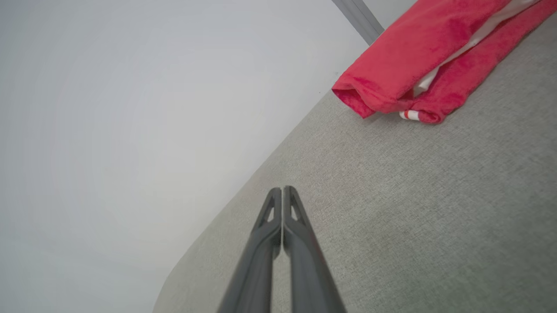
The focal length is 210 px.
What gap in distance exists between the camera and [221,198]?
0.653 metres

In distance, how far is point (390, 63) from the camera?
215 mm

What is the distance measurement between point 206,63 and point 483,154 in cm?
52.5

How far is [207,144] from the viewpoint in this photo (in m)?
0.590

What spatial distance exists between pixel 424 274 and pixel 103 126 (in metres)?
0.664

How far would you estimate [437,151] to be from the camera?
17.9cm

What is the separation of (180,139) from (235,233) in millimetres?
313

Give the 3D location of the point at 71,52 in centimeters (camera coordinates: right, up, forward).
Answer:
(-44.0, 22.1, 44.1)

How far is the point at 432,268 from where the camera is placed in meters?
0.144

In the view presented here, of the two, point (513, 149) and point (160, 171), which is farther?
point (160, 171)

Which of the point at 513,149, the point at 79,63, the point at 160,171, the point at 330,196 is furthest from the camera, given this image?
the point at 160,171

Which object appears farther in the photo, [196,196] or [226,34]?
[196,196]

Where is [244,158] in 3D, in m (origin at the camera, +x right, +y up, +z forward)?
(-0.096, -0.008, 0.627)

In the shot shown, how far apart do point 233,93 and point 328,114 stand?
0.972ft

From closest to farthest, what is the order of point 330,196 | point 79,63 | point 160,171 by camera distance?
point 330,196
point 79,63
point 160,171

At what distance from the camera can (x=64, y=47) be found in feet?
1.424

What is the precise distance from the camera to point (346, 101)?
0.892 ft

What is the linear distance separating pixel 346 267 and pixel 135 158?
1.908 ft

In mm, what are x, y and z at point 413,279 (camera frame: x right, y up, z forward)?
(96, -87, 149)

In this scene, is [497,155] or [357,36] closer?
[497,155]

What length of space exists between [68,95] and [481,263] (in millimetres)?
724

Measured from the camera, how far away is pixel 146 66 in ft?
1.573

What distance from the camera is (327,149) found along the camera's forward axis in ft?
0.983
